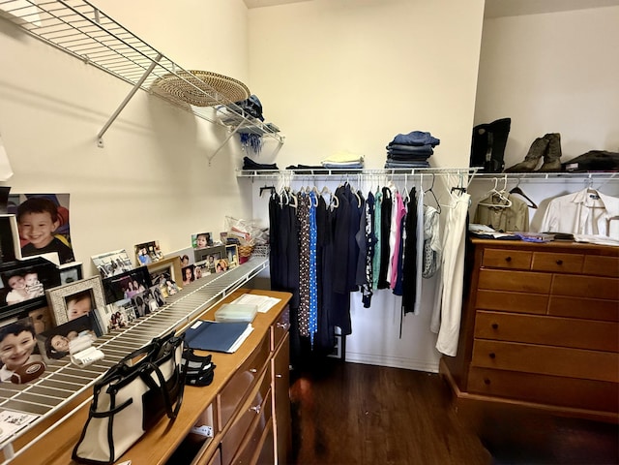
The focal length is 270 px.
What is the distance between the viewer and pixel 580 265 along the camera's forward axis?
1622mm

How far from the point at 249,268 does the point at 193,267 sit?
336 millimetres

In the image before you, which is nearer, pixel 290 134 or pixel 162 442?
pixel 162 442

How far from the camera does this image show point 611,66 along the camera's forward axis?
2.01 metres

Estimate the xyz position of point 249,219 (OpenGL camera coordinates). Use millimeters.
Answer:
(-518, 112, -2273)

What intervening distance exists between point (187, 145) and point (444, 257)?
179 centimetres

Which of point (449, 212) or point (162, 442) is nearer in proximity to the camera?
point (162, 442)

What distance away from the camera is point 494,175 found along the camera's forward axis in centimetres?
204

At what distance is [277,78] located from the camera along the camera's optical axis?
218 cm

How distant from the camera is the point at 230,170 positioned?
194cm

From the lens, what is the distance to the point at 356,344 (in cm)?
237

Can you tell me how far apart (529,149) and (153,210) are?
2.69m

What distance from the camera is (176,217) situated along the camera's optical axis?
4.41 feet

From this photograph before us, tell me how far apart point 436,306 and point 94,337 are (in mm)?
2038

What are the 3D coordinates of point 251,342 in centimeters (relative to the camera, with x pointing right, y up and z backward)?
(-23, -44, -105)

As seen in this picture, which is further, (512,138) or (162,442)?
(512,138)

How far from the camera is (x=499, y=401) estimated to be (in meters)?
1.80

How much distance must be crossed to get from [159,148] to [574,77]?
3001 millimetres

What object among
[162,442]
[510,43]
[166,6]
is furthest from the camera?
[510,43]

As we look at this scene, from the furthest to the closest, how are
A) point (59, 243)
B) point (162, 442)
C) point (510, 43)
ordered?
point (510, 43), point (59, 243), point (162, 442)

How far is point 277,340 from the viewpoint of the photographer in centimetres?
131

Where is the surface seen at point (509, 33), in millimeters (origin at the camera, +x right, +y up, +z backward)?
(1592, 1584, -2115)

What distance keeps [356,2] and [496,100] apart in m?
1.36
